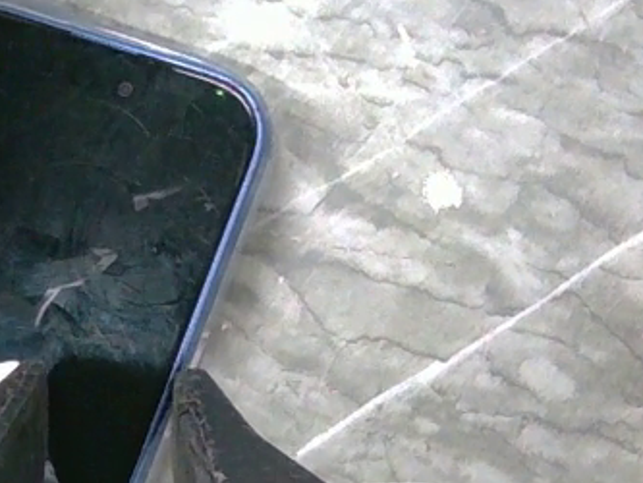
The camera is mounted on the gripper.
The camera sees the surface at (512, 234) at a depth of 16.9 centimetres.
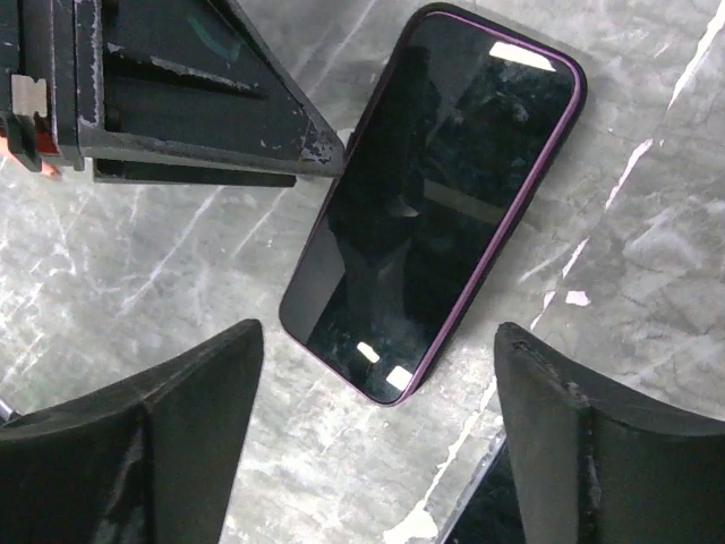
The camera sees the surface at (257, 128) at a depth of 15.7 centimetres.
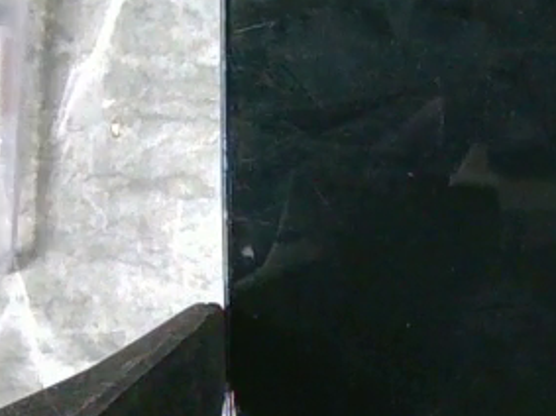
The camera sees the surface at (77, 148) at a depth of 20.2 centimetres.
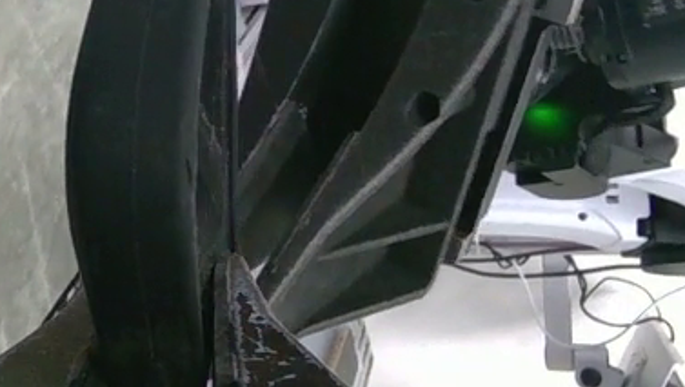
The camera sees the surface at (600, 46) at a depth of 27.9 centimetres.
